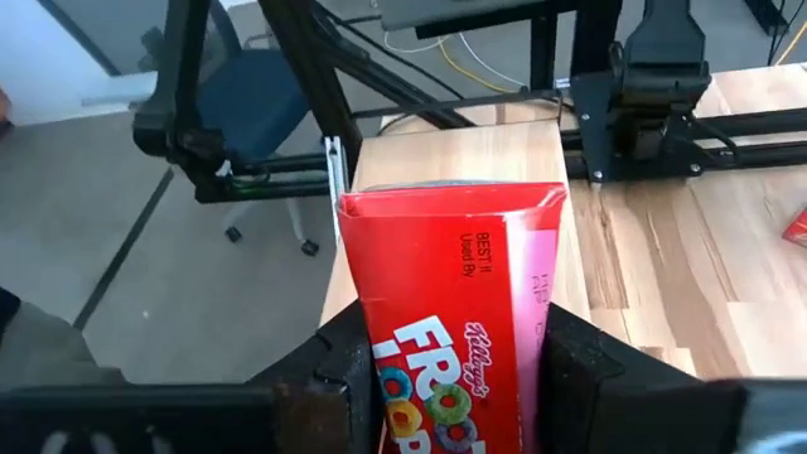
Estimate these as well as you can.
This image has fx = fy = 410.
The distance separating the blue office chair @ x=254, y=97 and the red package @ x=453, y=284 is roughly 140.0 cm.
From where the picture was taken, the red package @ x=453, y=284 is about 7.1 cm away.
